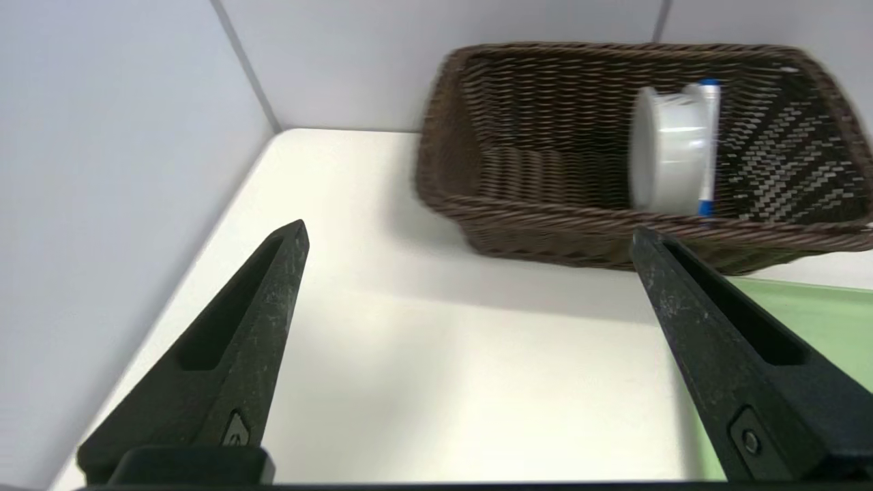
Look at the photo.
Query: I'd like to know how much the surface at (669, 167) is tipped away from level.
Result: 54 degrees.
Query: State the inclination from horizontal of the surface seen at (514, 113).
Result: 81 degrees.
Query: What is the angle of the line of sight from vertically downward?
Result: 39 degrees.
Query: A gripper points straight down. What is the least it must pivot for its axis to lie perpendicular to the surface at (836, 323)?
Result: 1 degree.
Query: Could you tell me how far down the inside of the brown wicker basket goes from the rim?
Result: 9.9 centimetres.
